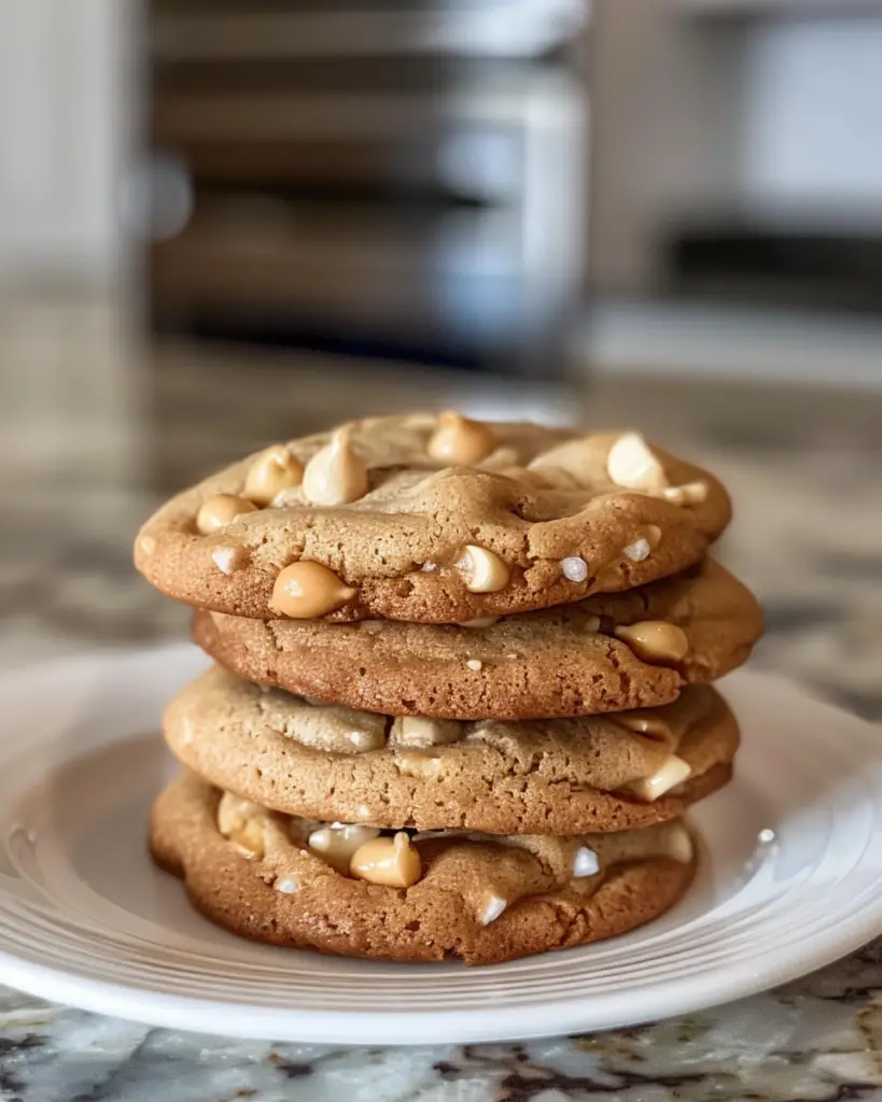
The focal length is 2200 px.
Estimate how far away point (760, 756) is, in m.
0.384
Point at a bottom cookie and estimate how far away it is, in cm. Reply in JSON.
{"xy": [410, 879], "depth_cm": 31.8}
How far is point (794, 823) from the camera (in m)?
0.352
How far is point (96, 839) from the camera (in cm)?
35.7
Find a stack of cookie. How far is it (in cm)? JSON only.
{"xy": [445, 687], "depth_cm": 30.8}
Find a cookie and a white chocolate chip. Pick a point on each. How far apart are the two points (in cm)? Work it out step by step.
Cookie: pixel (430, 523), depth ≈ 30.9 cm
White chocolate chip: pixel (309, 591), depth ≈ 30.5 cm
Difference across the image ≈ 1.9 cm
Depth difference = 30.9 - 30.5 = 0.4 cm
Total distance = √(difference across the image² + depth difference²) = √(1.9² + 0.4²) = 1.9 cm
